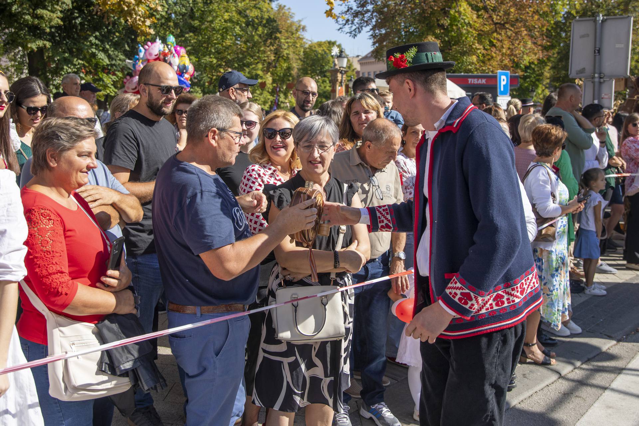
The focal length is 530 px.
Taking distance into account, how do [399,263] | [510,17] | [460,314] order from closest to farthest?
1. [460,314]
2. [399,263]
3. [510,17]

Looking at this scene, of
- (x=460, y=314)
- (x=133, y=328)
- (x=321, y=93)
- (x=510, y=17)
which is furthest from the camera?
(x=321, y=93)

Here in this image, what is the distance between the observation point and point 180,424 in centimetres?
348

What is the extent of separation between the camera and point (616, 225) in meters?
8.88

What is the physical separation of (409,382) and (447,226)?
1.79 meters

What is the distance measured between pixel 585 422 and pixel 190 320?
2.88m

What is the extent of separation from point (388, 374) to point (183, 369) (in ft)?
7.37

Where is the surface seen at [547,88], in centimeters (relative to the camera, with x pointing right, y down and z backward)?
(1454, -794, -3397)

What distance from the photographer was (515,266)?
224 centimetres

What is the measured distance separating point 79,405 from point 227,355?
0.68m

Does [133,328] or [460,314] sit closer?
[460,314]

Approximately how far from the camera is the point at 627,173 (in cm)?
787

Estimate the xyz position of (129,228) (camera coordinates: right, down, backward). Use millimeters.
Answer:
(-1247, 101, -3494)

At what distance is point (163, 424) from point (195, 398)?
3.53ft

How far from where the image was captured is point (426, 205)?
97.9 inches

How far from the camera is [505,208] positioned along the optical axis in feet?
6.79

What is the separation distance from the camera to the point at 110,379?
232 cm

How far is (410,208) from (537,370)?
96.2 inches

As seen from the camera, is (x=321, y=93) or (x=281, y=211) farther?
(x=321, y=93)

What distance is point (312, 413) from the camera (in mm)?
3006

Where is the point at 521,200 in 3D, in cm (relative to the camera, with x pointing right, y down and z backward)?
(81, -5, -215)

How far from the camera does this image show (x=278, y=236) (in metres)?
2.49

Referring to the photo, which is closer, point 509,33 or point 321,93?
point 509,33
